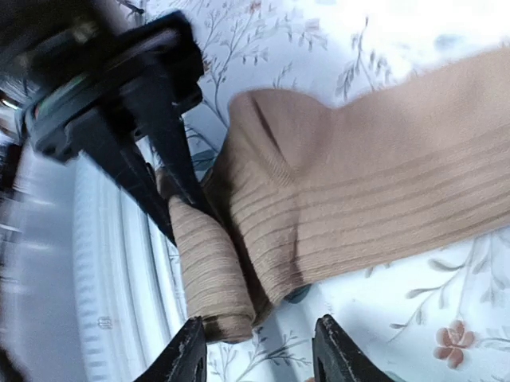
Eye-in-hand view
Query: Tell me the along-axis distance from the gripper's tips to the fabric at (392, 175). Use m.
Result: 0.040 meters
Query: Lateral offset, tool tip to the fabric at (392, 175)? Use m.
Result: 0.059 meters right
Query: The fabric at (392, 175): does the gripper go up or down in its camera picture to point straight at it?
Result: Up
